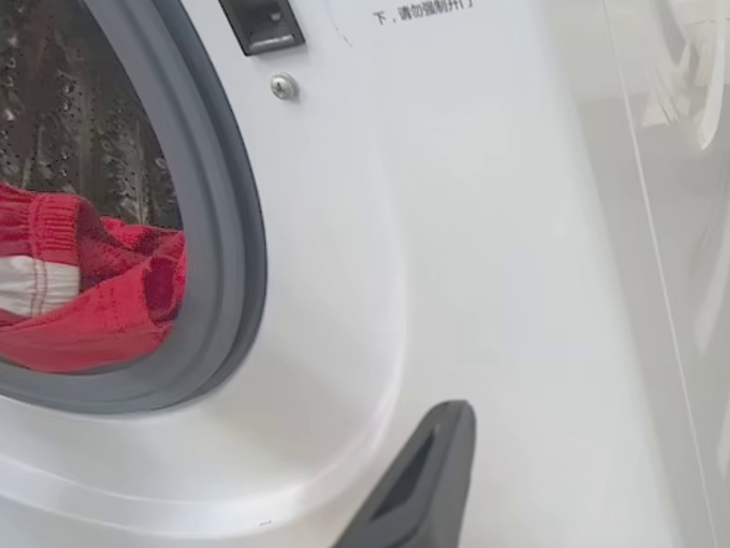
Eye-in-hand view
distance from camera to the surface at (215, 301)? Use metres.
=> 0.329m
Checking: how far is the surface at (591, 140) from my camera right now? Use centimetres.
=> 19.6cm
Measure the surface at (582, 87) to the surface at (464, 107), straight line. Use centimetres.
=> 3.3cm
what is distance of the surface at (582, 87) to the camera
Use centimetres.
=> 19.2cm
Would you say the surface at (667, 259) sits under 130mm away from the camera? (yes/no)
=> no
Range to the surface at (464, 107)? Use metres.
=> 0.201m
